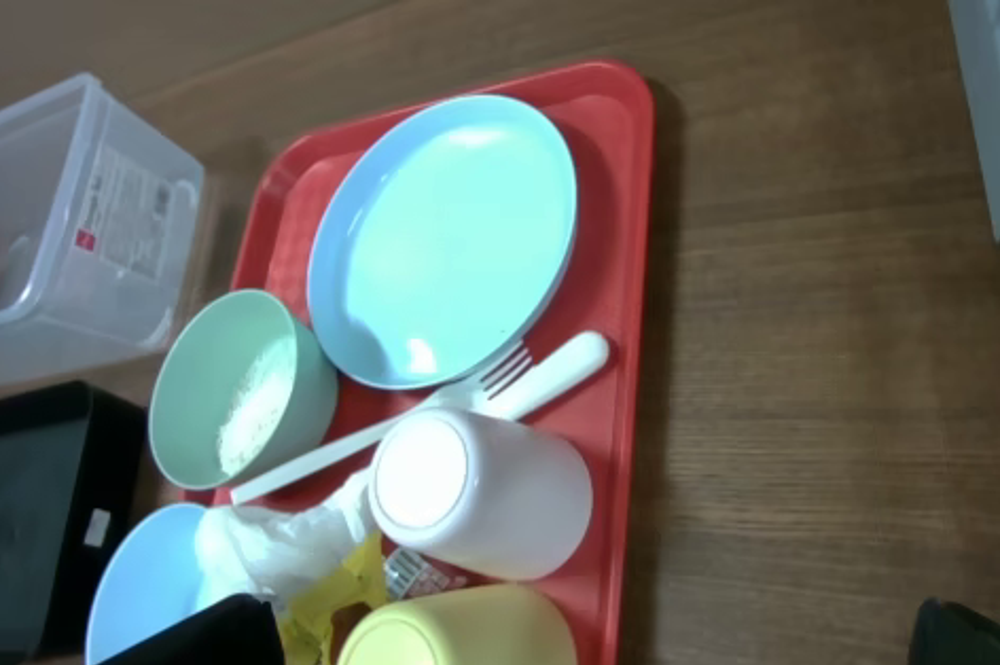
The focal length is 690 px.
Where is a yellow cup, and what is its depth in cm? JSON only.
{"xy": [458, 663], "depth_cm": 24.3}
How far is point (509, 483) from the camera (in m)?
0.27
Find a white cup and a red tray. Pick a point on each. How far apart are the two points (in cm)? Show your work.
White cup: at (477, 486), depth ≈ 25.7 cm
Red tray: at (590, 96), depth ≈ 40.2 cm
Offset in the image plane ≈ 21.0 cm
Depth offset = 40.2 - 25.7 = 14.5 cm
Distance = √(offset in the image plane² + depth offset²) = √(21.0² + 14.5²) = 25.5 cm
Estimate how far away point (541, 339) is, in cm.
36.7
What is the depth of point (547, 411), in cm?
35.1
